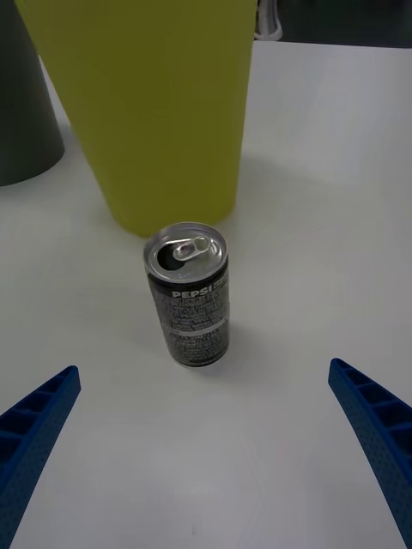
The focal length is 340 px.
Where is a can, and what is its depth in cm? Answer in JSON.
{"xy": [190, 300], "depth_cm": 20.2}
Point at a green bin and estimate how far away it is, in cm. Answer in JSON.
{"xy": [154, 111], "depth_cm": 26.1}
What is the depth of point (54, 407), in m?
0.113
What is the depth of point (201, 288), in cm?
19.6
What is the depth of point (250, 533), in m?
0.187
